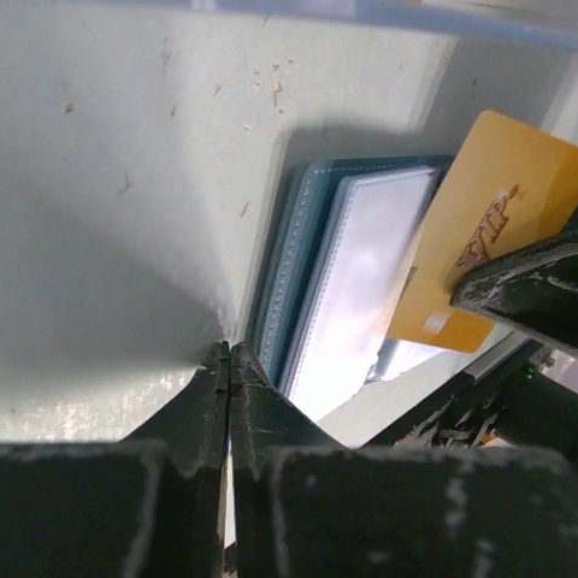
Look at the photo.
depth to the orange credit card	17.3 centimeters
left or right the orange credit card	right
